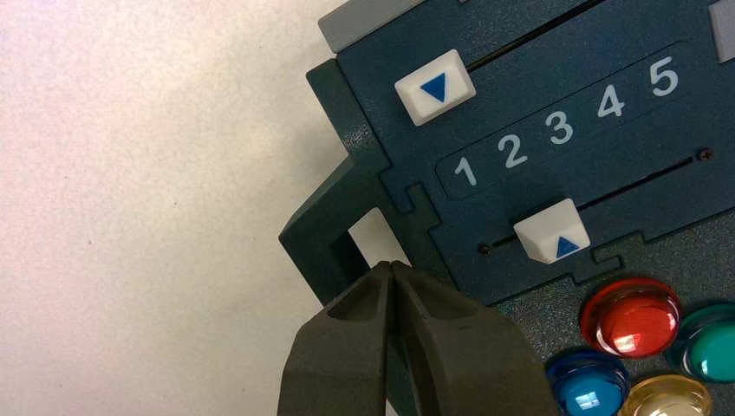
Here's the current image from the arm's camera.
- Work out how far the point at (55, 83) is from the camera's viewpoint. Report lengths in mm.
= 200
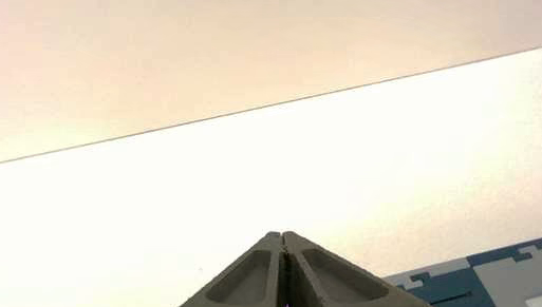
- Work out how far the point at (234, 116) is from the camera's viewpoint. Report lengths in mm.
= 660
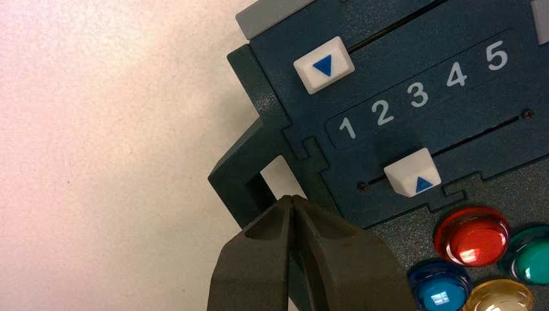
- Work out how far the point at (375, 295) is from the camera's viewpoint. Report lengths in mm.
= 69
